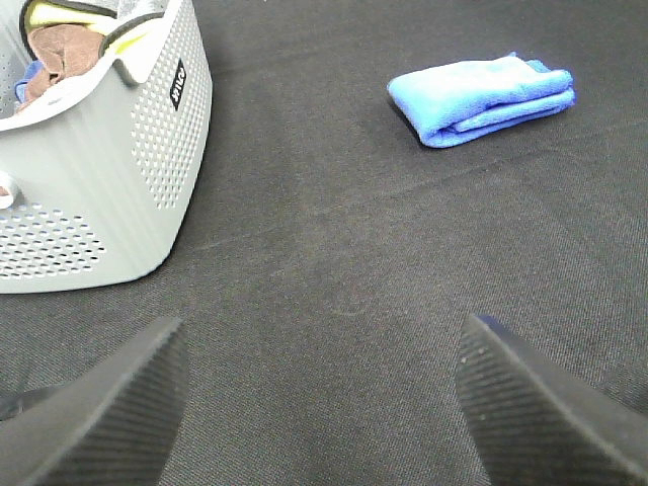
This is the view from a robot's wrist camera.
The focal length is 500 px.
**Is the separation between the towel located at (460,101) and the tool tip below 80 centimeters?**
yep

